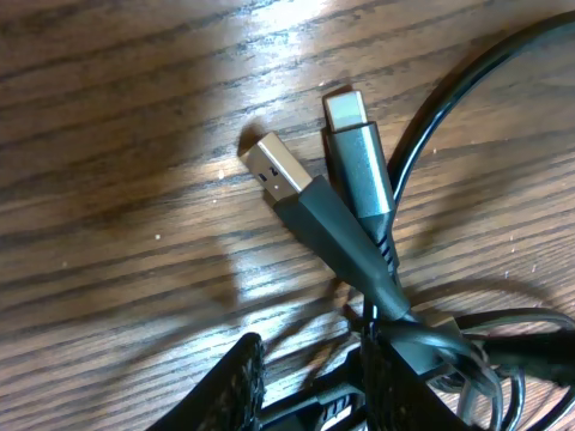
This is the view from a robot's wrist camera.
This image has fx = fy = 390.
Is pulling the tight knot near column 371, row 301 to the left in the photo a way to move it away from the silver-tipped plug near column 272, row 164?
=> no
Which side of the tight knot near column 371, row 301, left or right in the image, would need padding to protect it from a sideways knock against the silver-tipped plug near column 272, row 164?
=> left
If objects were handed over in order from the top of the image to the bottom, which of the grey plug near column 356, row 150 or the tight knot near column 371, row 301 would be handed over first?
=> the grey plug
